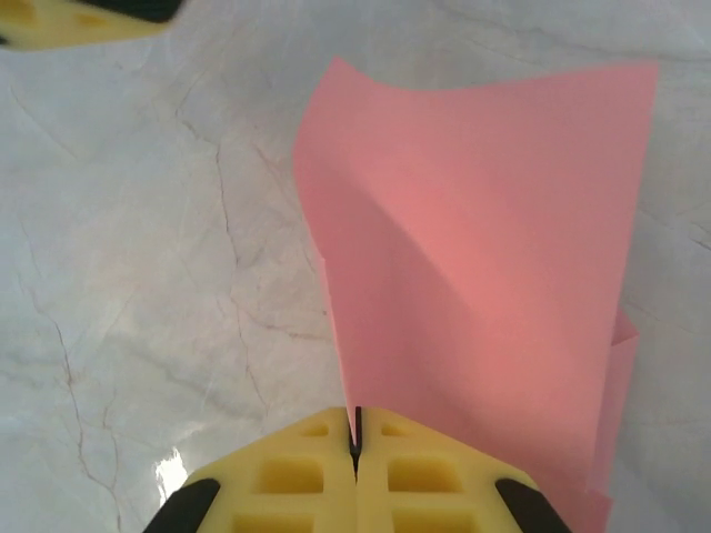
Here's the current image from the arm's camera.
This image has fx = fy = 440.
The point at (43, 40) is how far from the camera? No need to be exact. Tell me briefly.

Roughly 8 cm from the viewpoint.

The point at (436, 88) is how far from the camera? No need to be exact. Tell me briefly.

Roughly 17 cm from the viewpoint.

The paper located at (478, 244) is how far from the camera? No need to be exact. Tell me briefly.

Roughly 13 cm from the viewpoint.

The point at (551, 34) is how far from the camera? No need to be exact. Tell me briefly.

Roughly 17 cm from the viewpoint.

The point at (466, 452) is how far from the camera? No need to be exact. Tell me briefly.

Roughly 7 cm from the viewpoint.

